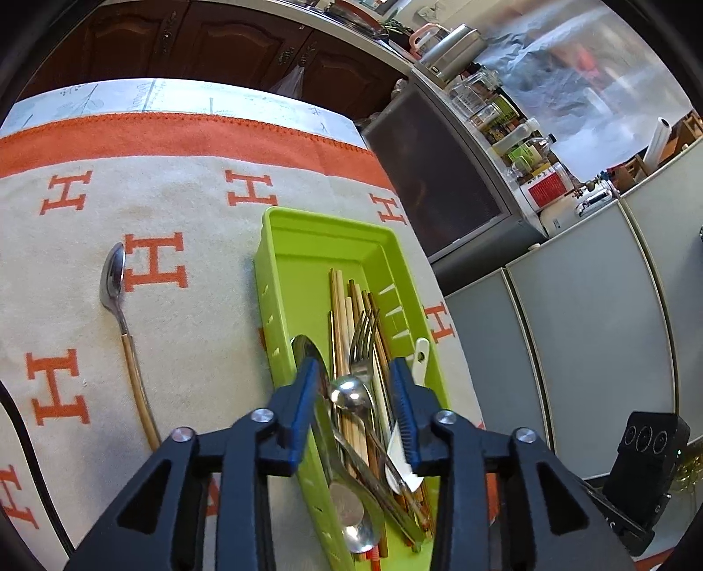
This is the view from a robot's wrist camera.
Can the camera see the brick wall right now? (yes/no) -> no
Give a pixel on a small steel spoon, and its distance along the optical axis in cm. Write "can't see it" for anything that's not in the picture. -> column 352, row 393, 17.4 cm
Point to the white cloth, then give the depth in cm. Write "can't see it" for anything that's not in the picture. -> column 185, row 211, 17.1 cm
